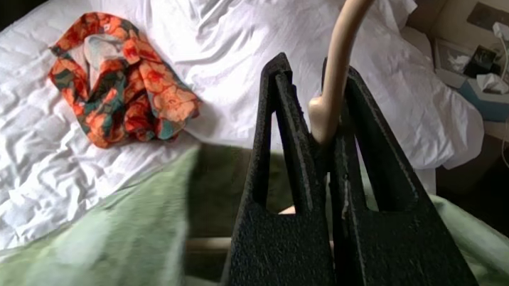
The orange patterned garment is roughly 226 millimeters across.
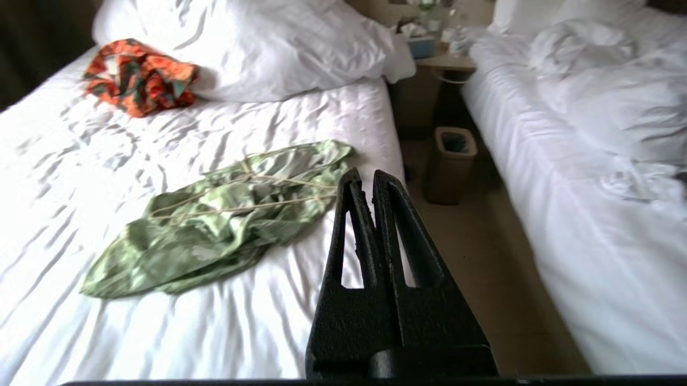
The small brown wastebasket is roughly 184 millimeters across.
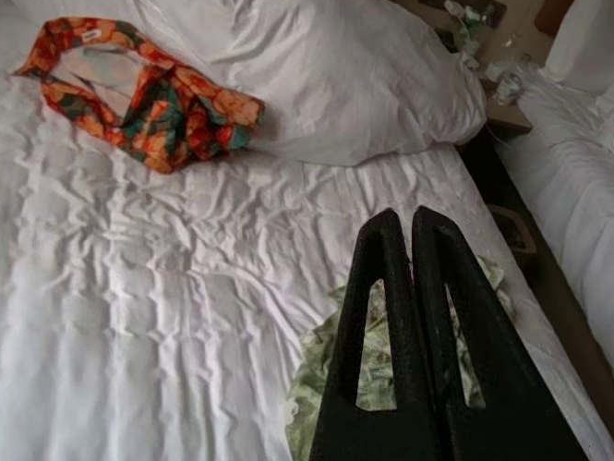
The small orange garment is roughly 197 millimeters across.
